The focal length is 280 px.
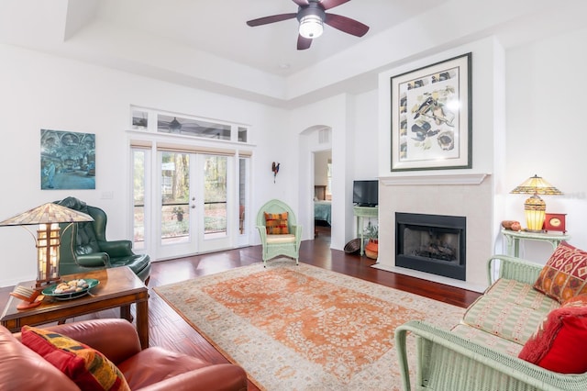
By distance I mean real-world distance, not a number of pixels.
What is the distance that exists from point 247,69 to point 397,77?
9.33 feet

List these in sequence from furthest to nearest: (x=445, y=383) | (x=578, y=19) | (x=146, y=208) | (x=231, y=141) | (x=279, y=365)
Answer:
(x=231, y=141), (x=146, y=208), (x=578, y=19), (x=279, y=365), (x=445, y=383)

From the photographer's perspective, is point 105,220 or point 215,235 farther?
point 215,235

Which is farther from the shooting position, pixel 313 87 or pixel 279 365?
pixel 313 87

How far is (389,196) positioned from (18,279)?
5.54m

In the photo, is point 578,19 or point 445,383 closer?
point 445,383

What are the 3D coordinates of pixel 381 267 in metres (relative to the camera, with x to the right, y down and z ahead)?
(1.42, 1.16, 4.58)

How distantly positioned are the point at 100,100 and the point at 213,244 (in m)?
3.16

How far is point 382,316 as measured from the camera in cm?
284

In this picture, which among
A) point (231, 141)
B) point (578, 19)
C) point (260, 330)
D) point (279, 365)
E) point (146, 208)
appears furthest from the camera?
point (231, 141)

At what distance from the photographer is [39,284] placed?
198 cm

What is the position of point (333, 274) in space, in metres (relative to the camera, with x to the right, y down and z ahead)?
(0.59, 1.17, 4.19)

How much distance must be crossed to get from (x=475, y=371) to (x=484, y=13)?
399cm

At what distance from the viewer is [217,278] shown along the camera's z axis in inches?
159

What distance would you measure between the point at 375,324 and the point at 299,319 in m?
0.72

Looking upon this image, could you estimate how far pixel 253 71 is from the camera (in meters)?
5.68

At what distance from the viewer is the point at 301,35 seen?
3283 mm

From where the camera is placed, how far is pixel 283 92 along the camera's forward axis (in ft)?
20.4

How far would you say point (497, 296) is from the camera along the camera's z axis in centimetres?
206

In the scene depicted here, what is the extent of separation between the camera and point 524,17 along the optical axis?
3238 mm

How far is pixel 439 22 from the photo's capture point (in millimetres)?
3768

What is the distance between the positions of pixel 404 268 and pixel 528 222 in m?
1.72

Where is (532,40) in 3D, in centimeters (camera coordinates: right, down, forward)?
(317, -205, 376)
